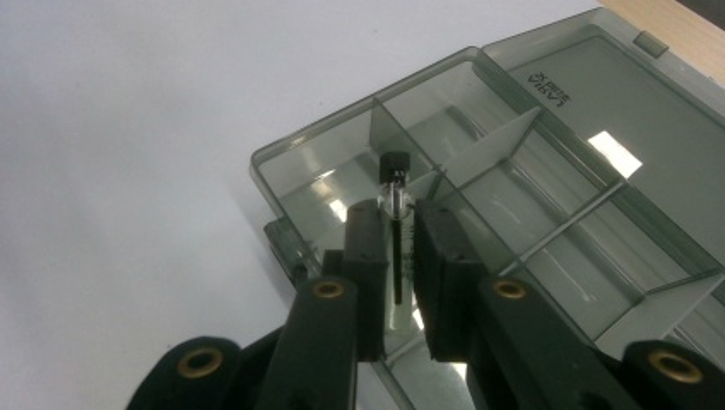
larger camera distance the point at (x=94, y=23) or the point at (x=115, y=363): the point at (x=94, y=23)
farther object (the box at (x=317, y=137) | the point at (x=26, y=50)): the point at (x=26, y=50)
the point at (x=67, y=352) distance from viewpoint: 0.155 meters
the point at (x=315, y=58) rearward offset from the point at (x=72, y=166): 0.043 meters
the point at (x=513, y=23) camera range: 0.261 meters
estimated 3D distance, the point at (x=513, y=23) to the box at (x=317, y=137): 0.186 meters
